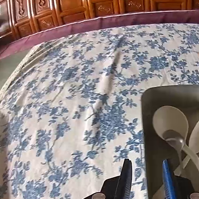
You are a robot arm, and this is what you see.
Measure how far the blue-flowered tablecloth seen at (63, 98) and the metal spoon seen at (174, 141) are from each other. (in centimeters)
25 cm
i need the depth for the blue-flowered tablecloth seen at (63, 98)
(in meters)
0.38 m
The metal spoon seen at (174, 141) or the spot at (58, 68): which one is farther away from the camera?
The spot at (58, 68)
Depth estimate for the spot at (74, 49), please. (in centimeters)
56 cm
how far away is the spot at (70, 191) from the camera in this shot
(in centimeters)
23 cm
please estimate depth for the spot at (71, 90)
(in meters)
0.40 m
